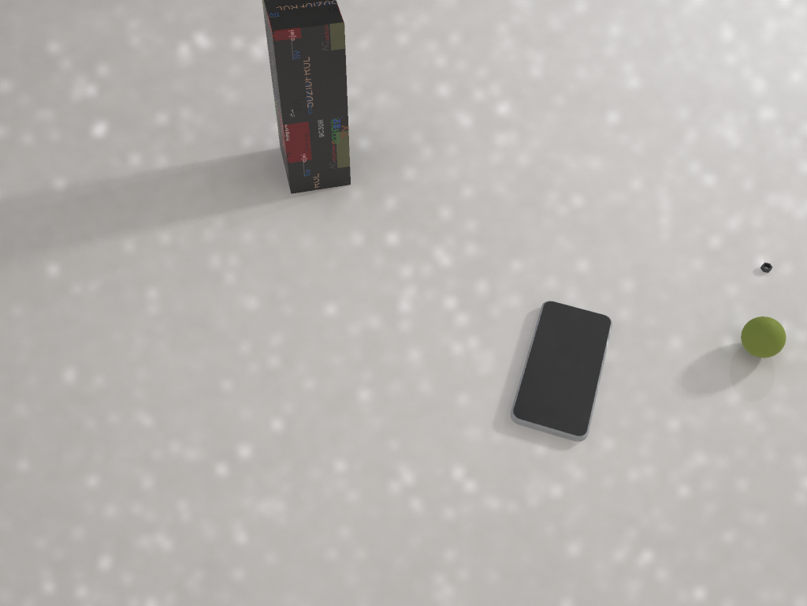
Query: What's the z-distance of the phone at pixel (563, 371) from the camera? (Unit: cm) Answer in JSON.
Result: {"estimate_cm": 77.4}
Query: What's the z-distance of the ball at pixel (763, 337) from the camera? (Unit: cm) Answer in JSON.
Result: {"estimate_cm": 77.1}
Query: What's the z-distance of the box at pixel (310, 91) from the camera? (Unit: cm) Answer in JSON.
Result: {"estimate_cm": 82.6}
Query: With the gripper opened to 20 cm, will the phone at pixel (563, 371) fit between the fingers? Answer in JSON.
Result: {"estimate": true}
